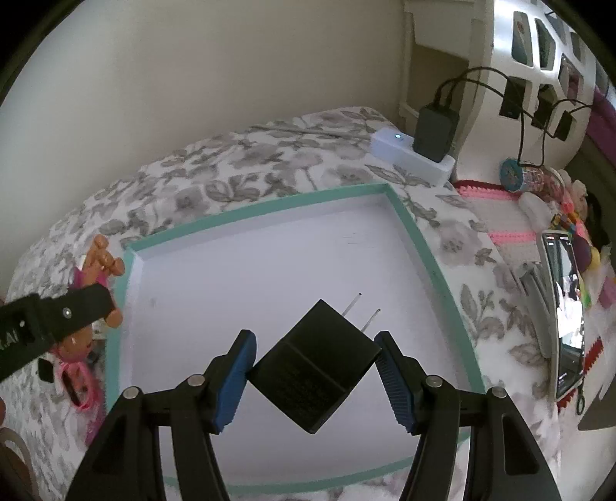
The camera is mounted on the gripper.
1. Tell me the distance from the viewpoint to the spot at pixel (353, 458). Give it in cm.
roughly 12.6 centimeters
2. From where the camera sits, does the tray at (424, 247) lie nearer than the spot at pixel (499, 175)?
yes
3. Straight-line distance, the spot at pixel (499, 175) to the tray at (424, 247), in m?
roughly 0.255 meters
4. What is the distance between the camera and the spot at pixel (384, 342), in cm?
roughly 10.0 centimeters
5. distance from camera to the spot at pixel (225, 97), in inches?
roughly 13.6 inches
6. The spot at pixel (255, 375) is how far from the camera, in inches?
roughly 3.8 inches
